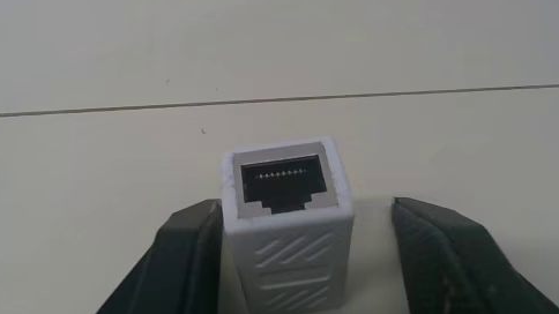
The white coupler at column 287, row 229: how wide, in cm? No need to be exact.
about 2 centimetres
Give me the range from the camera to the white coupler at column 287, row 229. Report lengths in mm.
about 77 millimetres
